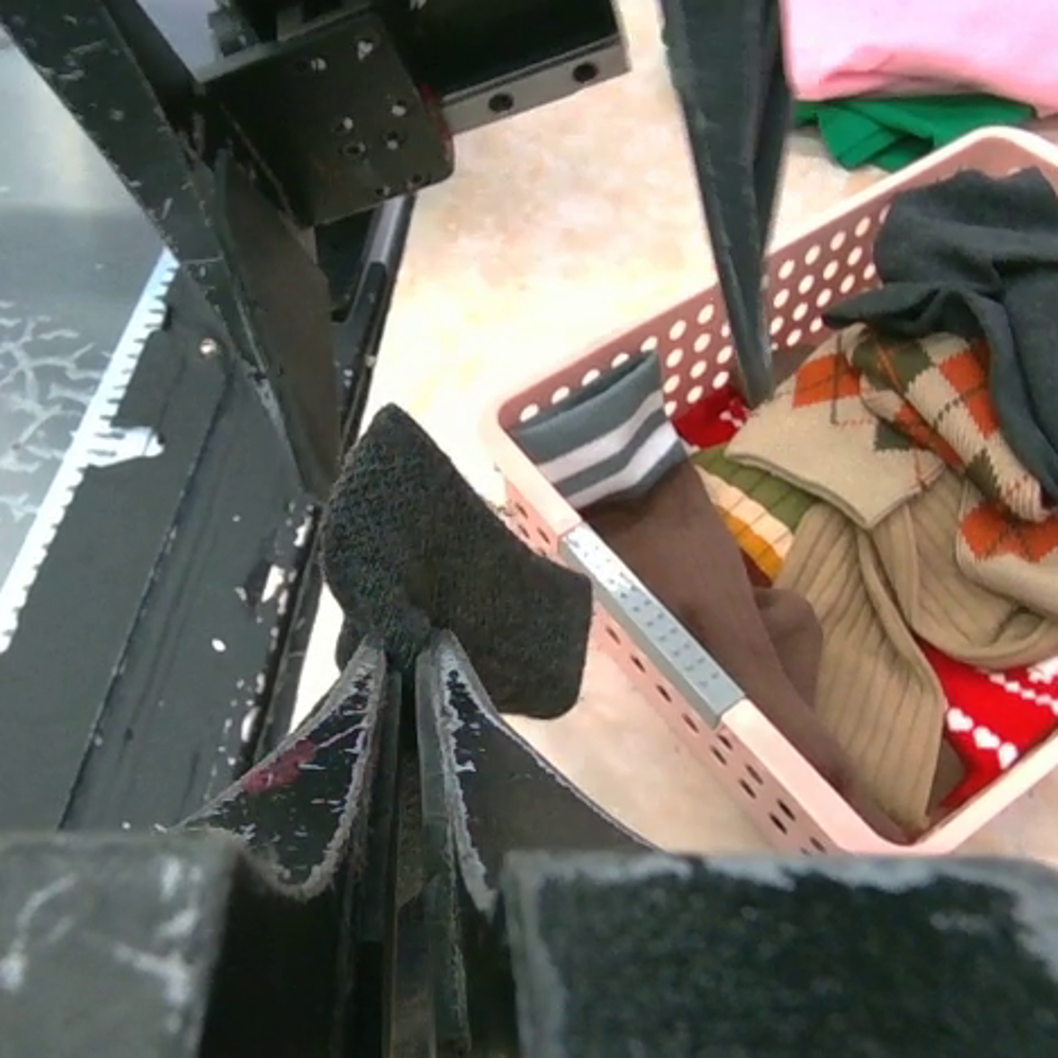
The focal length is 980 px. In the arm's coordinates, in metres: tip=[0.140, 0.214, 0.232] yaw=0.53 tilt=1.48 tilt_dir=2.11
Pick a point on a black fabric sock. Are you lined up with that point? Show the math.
Black fabric sock: at (429, 571)
Spot straight below the gripper: (414, 657)
Offset right in the image ≈ 0.003 m
Offset up in the image ≈ 0.007 m
Image right, in the arm's axes = (cos(yaw), sin(yaw)) = (cos(0.53), sin(0.53)) = (0.863, 0.506)
Image up, in the arm's axes = (-sin(yaw), cos(yaw)) = (-0.506, 0.863)
Move = offset right × image right + offset up × image up = 0.003 × (0.863, 0.506) + 0.007 × (-0.506, 0.863) = (-0.001, 0.008) m
New position = tip + move = (0.140, 0.214) + (-0.001, 0.008) = (0.139, 0.222) m
Length of the move = √((-0.001)² + 0.008²) = 0.008 m
Lined up (within 0.02 m)? 0.008 < 0.02, so yes
